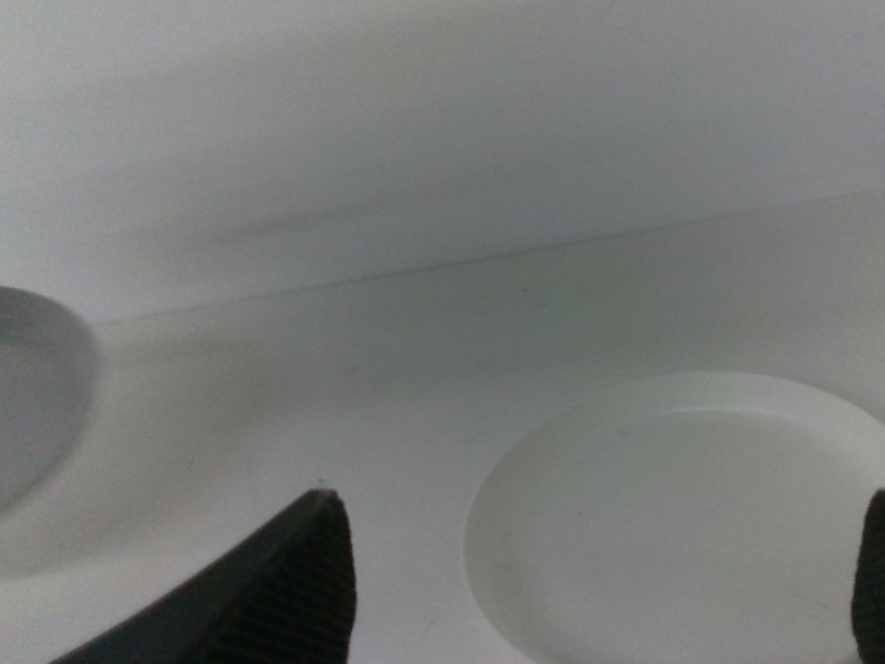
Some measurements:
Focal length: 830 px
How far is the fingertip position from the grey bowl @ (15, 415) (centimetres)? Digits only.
43.2

